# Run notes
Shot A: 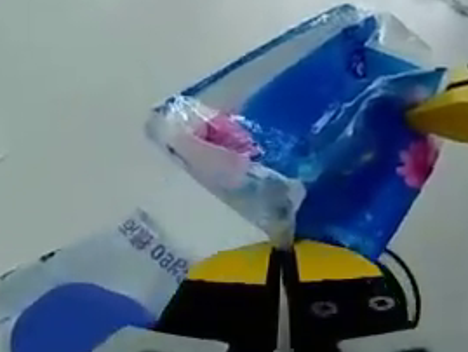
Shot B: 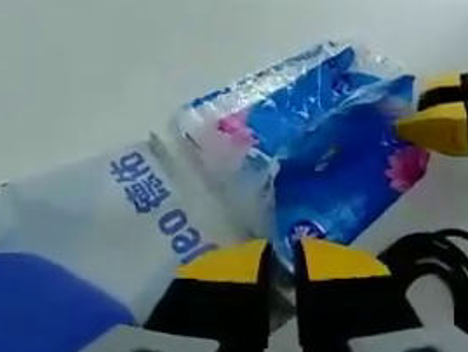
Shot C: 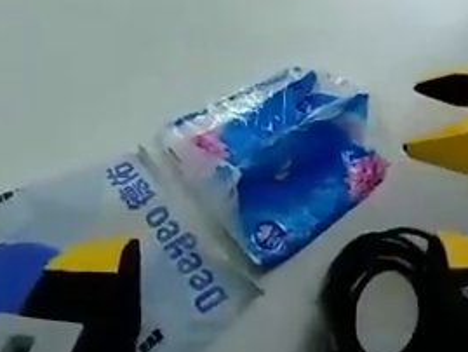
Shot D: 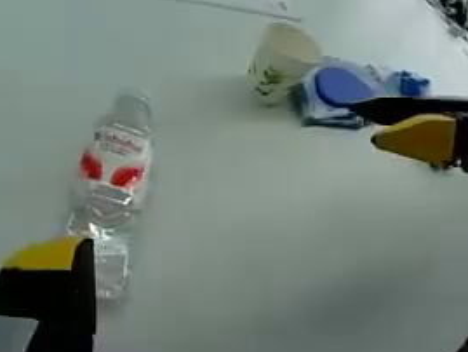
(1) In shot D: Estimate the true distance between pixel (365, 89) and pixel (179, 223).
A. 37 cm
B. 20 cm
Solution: A. 37 cm
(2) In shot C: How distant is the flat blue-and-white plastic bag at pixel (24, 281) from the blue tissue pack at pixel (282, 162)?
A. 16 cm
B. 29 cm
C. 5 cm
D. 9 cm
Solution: A. 16 cm
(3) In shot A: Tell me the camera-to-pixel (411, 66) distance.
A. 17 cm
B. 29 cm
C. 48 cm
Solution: A. 17 cm
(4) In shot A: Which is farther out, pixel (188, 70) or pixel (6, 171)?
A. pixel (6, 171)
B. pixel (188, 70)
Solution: B. pixel (188, 70)
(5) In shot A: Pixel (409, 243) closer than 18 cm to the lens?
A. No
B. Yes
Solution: A. No
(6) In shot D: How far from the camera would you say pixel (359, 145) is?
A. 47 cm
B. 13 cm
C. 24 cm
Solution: A. 47 cm
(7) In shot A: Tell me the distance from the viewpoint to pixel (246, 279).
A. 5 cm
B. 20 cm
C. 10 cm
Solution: C. 10 cm
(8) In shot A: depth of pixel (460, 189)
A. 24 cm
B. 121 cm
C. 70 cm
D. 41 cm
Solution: D. 41 cm
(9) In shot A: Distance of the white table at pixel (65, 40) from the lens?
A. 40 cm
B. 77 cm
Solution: A. 40 cm
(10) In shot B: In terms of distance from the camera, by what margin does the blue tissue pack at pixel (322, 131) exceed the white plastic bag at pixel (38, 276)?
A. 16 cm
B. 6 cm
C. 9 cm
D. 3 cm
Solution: B. 6 cm
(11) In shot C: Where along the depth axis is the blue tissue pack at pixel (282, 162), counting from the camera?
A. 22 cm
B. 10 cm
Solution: A. 22 cm
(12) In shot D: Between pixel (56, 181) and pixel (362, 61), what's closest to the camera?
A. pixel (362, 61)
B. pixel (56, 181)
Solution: B. pixel (56, 181)
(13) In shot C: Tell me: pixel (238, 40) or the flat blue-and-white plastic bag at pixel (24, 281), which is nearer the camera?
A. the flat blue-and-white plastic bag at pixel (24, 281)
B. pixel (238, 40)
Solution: A. the flat blue-and-white plastic bag at pixel (24, 281)
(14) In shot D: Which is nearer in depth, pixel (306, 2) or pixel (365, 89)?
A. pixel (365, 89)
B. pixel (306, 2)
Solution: A. pixel (365, 89)
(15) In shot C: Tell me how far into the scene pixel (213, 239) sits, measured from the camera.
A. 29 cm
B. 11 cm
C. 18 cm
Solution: C. 18 cm
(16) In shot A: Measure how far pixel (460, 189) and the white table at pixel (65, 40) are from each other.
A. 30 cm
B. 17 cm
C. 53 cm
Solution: C. 53 cm
